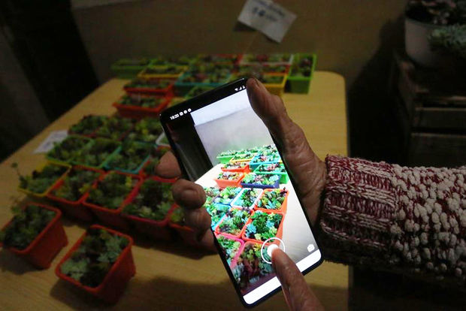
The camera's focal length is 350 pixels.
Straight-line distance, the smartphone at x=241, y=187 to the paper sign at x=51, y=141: 38.3 cm.
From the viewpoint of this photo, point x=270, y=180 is 28.8 cm away.
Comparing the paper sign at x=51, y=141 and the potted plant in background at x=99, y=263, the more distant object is the paper sign.
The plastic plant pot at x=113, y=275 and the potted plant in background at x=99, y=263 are 2.5 cm apart.
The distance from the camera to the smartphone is 28.9 cm.
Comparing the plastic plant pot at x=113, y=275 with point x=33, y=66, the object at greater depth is point x=33, y=66.
